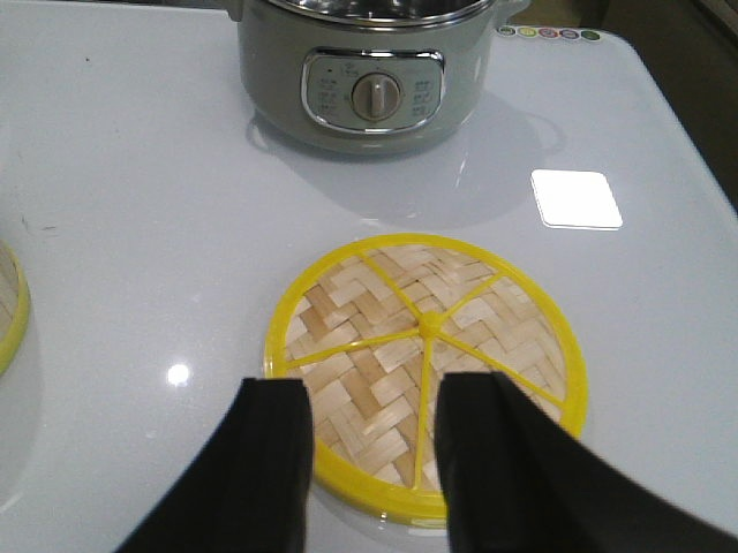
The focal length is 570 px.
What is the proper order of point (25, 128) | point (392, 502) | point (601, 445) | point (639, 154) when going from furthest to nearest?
point (639, 154)
point (25, 128)
point (601, 445)
point (392, 502)

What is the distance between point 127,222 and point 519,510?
1.499ft

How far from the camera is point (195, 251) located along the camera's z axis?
459mm

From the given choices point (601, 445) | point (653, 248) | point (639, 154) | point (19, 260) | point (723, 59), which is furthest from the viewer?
point (723, 59)

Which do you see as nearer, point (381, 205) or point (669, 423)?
point (669, 423)

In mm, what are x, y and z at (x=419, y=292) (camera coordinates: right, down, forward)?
(38, 20, 401)

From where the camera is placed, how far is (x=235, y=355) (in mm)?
399

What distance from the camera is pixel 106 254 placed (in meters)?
0.450

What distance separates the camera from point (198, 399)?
1.231 ft

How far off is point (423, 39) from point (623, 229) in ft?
0.796

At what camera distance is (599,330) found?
0.435 meters

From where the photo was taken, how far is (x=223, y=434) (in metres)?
0.094

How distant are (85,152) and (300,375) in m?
0.322

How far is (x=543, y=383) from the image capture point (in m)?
0.372

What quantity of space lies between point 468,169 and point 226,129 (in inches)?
9.55

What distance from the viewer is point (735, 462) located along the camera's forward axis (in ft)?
1.218

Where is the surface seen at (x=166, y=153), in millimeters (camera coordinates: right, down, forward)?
(-186, -103, 536)

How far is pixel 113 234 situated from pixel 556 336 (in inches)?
13.91

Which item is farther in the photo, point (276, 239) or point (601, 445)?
point (276, 239)

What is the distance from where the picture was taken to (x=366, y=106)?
472mm

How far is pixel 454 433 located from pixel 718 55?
1286 millimetres

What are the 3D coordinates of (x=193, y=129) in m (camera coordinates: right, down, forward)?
(-0.170, -0.132, 0.563)
